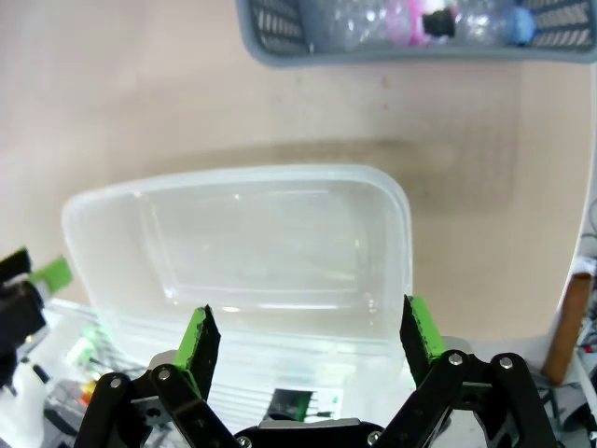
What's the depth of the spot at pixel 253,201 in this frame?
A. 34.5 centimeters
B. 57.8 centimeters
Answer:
A.
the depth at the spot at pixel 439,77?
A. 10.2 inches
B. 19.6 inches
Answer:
A.
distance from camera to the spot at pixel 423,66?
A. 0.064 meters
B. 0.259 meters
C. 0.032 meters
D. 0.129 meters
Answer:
B.
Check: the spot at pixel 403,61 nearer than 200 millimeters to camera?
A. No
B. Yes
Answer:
A.
